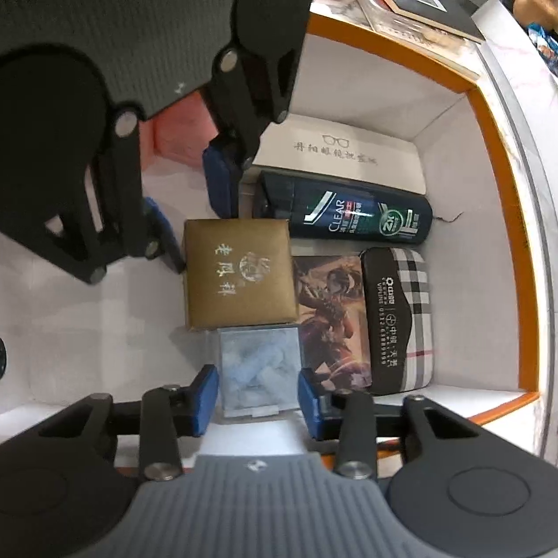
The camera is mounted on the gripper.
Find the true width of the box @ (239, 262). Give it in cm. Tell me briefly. Side to side, the width of the box @ (239, 262) is about 4.5 centimeters.
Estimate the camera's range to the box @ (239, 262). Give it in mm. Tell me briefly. The z-distance from the camera to the box @ (239, 262) is 138 millimeters.
